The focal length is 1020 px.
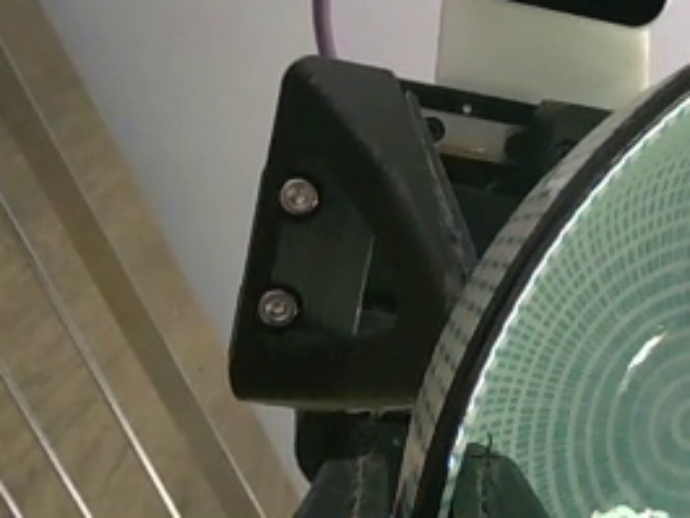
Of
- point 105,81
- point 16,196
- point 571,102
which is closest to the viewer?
point 571,102

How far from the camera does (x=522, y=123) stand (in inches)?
8.46

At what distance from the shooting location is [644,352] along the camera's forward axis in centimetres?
13.6

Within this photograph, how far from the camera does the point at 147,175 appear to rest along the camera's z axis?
0.798 meters

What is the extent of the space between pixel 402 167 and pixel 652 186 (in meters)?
0.049

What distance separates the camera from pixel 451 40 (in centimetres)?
21.9

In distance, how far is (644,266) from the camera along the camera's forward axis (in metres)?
0.128

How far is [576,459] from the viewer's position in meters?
0.134

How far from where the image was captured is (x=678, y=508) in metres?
0.140

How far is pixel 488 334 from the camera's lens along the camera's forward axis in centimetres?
8.6

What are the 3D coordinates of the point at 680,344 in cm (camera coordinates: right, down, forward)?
(4.6, 1.2, 13.8)

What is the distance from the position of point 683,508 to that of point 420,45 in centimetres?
64.2

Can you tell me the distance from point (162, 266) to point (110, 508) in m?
0.219

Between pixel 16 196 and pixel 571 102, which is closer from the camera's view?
pixel 571 102

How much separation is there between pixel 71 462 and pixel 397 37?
1.268 ft

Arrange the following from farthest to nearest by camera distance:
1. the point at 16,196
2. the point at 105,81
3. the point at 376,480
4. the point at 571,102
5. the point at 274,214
the point at 105,81, the point at 16,196, the point at 571,102, the point at 274,214, the point at 376,480

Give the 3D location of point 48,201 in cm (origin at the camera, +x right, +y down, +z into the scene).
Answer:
(-17.2, -3.5, 60.7)

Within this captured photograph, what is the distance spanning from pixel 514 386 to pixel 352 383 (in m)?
0.051

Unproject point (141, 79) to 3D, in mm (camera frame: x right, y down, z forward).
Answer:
(-153, -137, 775)

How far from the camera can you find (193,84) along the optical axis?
0.773m

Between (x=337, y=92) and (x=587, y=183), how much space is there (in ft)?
0.310

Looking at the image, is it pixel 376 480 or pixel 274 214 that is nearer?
pixel 376 480

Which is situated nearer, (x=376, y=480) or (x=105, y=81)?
(x=376, y=480)
